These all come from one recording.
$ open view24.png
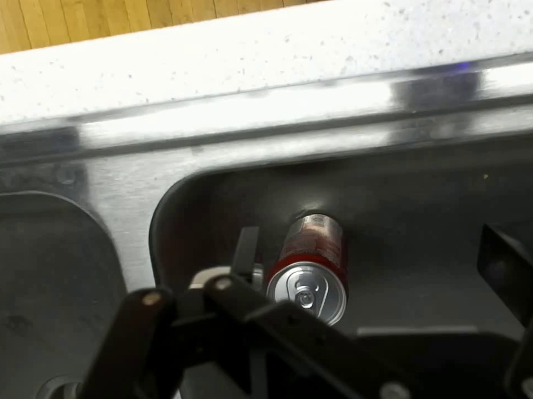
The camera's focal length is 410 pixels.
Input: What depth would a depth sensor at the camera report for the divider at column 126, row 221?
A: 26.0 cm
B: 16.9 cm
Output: A
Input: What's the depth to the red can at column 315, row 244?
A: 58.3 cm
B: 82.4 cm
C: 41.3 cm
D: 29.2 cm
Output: D
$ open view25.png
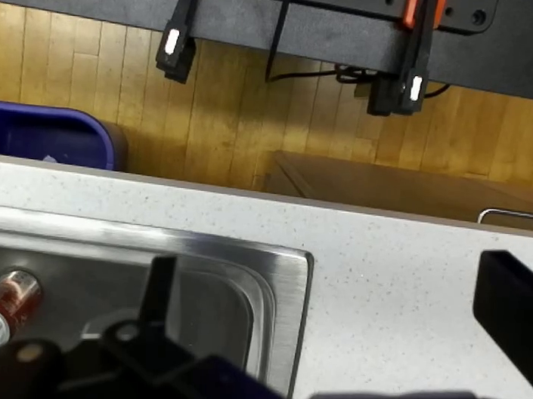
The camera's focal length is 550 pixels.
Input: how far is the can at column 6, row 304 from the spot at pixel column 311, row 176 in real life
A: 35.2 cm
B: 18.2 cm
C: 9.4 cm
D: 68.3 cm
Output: D
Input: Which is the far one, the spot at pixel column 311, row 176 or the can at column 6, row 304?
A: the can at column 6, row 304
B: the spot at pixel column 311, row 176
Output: B
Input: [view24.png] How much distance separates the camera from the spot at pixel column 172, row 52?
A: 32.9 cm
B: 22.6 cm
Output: B
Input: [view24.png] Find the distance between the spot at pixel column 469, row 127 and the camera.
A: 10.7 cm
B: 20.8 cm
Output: B
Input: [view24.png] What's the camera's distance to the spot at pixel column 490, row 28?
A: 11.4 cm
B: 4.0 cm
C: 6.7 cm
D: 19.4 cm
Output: D
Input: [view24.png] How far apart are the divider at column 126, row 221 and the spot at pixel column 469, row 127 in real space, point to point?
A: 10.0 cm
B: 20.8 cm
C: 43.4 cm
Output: B
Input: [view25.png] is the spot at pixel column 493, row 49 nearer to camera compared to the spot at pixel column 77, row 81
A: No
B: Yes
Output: B
